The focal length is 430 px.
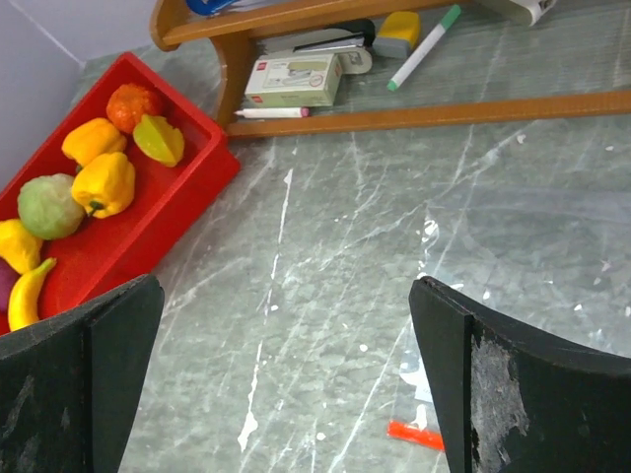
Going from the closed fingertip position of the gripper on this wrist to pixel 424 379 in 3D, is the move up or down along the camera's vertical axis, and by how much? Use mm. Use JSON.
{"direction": "down", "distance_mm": 115}

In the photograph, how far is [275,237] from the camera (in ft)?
1.688

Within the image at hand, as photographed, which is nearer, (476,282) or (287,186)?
(476,282)

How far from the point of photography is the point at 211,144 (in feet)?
1.625

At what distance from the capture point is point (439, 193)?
45.6 cm

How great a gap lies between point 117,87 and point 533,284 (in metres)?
0.631

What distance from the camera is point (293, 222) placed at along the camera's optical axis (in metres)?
0.513

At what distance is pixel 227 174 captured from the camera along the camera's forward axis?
0.556 metres

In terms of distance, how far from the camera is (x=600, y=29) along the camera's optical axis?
0.447 m

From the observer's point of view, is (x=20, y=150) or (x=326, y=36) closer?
(x=326, y=36)

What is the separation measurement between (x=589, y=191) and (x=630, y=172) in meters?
0.037

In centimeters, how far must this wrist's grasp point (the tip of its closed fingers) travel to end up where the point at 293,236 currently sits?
35.7

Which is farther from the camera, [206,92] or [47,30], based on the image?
[47,30]

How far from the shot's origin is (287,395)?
0.443 metres

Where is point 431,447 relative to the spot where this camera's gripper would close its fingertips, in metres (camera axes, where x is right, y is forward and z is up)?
(0.113, 0.229, -0.168)

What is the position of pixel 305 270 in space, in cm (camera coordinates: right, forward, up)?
(-1.2, 48.5, -3.8)

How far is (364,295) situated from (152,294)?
12.87 inches

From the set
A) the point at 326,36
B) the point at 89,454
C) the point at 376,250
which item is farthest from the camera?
the point at 326,36

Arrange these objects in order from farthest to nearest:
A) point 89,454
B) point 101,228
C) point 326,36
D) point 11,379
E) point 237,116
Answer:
point 101,228, point 237,116, point 326,36, point 89,454, point 11,379

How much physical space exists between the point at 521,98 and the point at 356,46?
19.1 cm

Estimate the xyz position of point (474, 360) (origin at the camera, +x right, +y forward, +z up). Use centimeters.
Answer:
(3.5, 9.5, -2.7)

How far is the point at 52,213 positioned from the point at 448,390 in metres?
0.626

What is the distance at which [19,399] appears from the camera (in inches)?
2.89

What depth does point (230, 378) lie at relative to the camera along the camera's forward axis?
473mm

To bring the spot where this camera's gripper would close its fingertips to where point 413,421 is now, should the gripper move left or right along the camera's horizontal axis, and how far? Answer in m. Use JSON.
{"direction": "right", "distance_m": 0.100}

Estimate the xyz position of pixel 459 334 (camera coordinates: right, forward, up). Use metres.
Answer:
(0.034, 0.103, -0.023)

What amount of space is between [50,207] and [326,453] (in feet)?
1.601
